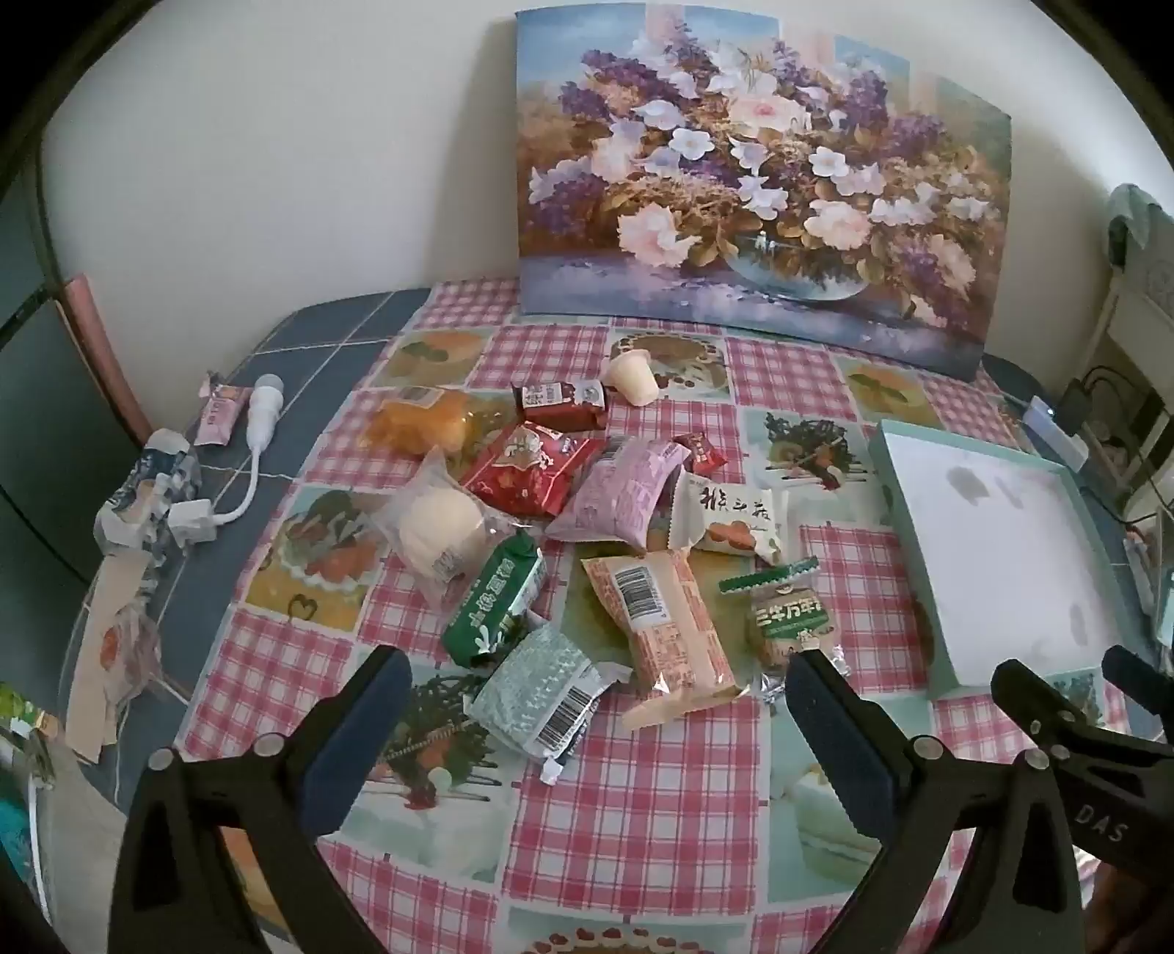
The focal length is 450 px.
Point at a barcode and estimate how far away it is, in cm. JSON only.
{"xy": [560, 726], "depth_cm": 19.9}
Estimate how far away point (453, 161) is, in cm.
43.3
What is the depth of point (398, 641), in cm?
25.6
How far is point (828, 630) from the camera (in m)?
0.230
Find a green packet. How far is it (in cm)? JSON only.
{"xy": [507, 584], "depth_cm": 23.0}
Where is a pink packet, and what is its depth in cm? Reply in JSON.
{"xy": [613, 505], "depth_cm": 26.7}
